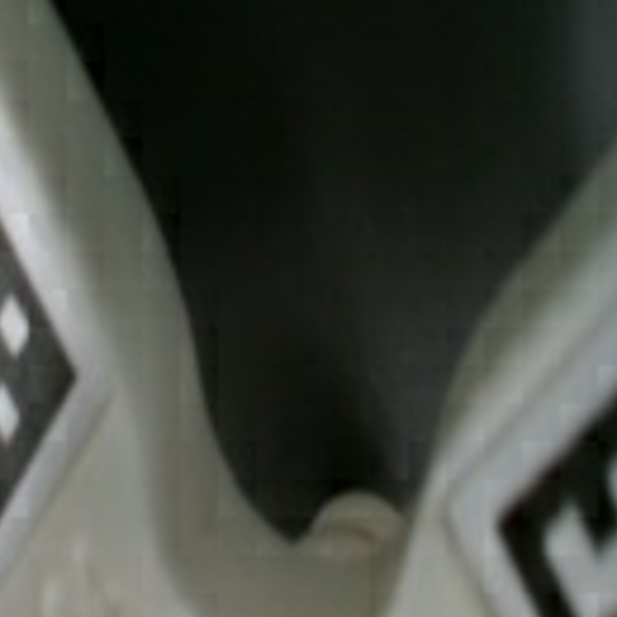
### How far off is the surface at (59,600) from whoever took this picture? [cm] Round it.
7 centimeters.

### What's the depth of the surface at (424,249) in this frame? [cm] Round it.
9 centimeters.

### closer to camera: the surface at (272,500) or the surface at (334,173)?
The surface at (334,173).

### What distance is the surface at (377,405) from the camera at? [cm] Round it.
10 centimeters.

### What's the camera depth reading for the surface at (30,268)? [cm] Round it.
6 centimeters.

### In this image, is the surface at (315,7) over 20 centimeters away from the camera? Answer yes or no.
No.

